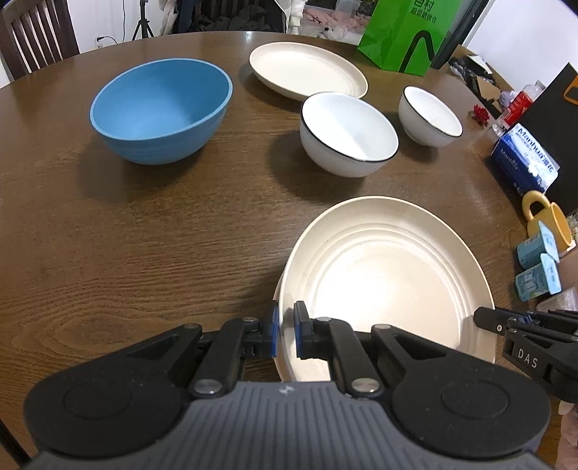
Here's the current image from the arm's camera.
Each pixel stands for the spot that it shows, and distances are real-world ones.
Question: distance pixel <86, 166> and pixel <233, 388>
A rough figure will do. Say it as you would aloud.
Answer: Thirty-one centimetres.

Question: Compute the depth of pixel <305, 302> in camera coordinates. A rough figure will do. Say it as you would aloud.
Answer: Eighteen centimetres.

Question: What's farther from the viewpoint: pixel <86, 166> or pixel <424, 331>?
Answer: Pixel <86, 166>.

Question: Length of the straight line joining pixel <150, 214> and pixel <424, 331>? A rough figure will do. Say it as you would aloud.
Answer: Twenty-seven centimetres.

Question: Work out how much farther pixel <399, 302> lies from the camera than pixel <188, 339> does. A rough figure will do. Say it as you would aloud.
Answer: Thirteen centimetres.

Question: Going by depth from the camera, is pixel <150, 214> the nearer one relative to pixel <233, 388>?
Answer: No.

